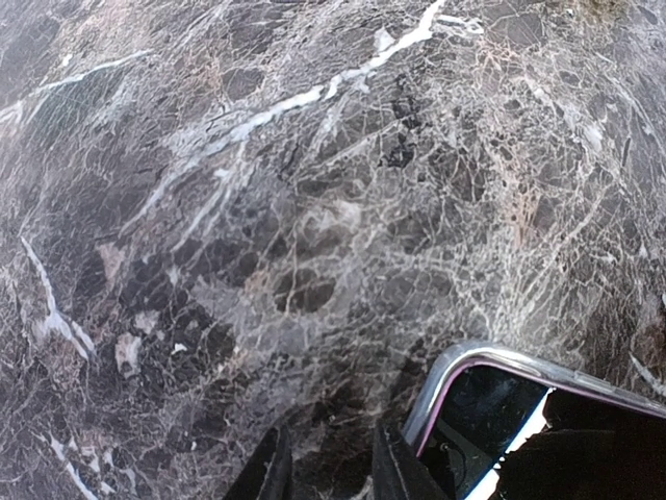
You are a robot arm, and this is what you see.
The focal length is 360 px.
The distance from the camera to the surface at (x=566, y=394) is 86 mm.
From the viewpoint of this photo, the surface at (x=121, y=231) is 121 mm away.
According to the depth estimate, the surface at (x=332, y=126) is 121 mm from the camera.
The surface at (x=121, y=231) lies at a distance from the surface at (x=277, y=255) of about 63 mm.
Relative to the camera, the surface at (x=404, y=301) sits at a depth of 110 mm.
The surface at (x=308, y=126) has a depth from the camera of 122 mm.
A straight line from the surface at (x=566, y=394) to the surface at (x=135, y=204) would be 162 mm long.
